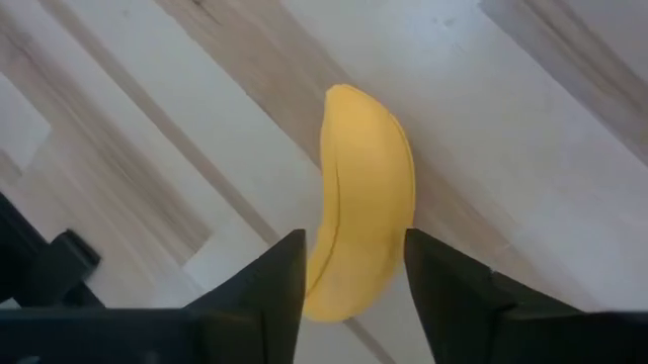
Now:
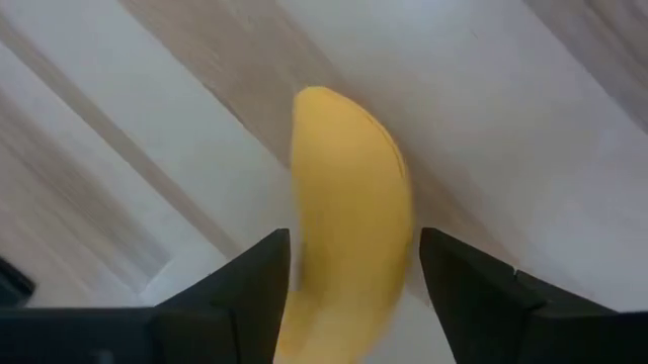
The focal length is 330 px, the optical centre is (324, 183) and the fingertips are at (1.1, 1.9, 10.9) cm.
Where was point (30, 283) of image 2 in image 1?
[97, 256]
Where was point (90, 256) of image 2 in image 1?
[144, 231]
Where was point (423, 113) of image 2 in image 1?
[424, 116]
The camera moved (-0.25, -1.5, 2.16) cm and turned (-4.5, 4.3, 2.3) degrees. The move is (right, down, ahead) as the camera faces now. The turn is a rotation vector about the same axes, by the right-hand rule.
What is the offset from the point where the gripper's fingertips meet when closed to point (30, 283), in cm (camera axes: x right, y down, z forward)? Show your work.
Same point in image 1: (97, 256)
Lens distortion: small
Corrected for the turn = (97, 256) rotated by (4.5, -4.3, -2.3) degrees = (65, 242)
Shift in y = 242 - 283 = -41 px
Pixels from centre = 242 - 183 = 59 px
Depth = (focal length · move down - pixels from centre · move ahead) / shift = (330 · (-1.5) - 59 · 2.16) / (-41) = (-495 - 127.44) / (-41) = -622.44 / (-41) = 15.2 cm
Right of the camera ≈ -13.7 cm
Down from the camera ≈ 4.7 cm
From the fingertips = (right, down, depth) - fingertips = (-13.7, 4.7, 15.2) - (1.1, 1.9, 10.9) = (-14.8, 2.8, 4.3) cm
Would the fingertips close on that exact spot? no
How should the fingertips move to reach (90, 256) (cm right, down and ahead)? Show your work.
Same point in image 1: (144, 231)
Lens distortion: small
Corrected for the turn = (144, 231) rotated by (4.5, -4.3, -2.3) degrees = (114, 214)
Shift in y = 214 - 256 = -42 px
Pixels from centre = 214 - 183 = 31 px
Depth = (focal length · move down - pixels from centre · move ahead) / shift = (330 · (-1.5) - 31 · 2.16) / (-42) = (-495 - 66.96) / (-42) = -561.96 / (-42) = 13.4 cm
Right of the camera = (x - centre x) · depth / focal length = (90 - 324) · 13.4 / 330 = -9.5 cm
Down from the camera = (y - centre y) · depth / focal length = (256 - 183) · 13.4 / 330 = 3.0 cm
From the fingertips = (right, down, depth) - fingertips = (-9.5, 3.0, 13.4) - (1.1, 1.9, 10.9) = (-10.6, 1.1, 2.5) cm
Would the fingertips close on that exact spot? no
